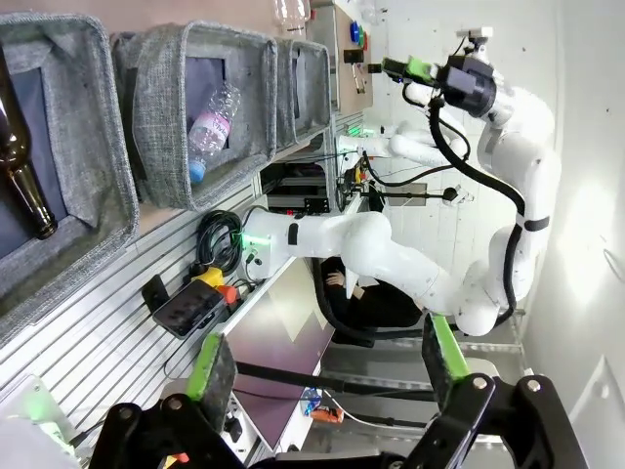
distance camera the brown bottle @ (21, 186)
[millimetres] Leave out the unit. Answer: 222
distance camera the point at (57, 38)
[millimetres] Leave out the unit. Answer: 225
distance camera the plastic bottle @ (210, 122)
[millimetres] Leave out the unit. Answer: 527
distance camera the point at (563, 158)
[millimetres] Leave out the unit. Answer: 2691
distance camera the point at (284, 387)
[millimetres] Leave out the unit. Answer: 971
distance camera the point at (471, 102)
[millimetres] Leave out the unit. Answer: 493
